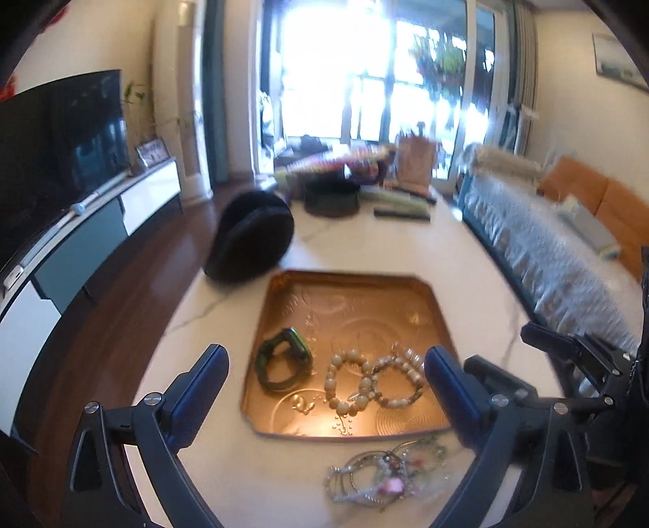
What is the depth value of the surface at (127,274)? (in centimeters) -> It's 100.1 centimeters away.
Tell me the distance between the camera and the copper tray near (284,293). (in centimeters) -> 37.7 centimeters, roughly.
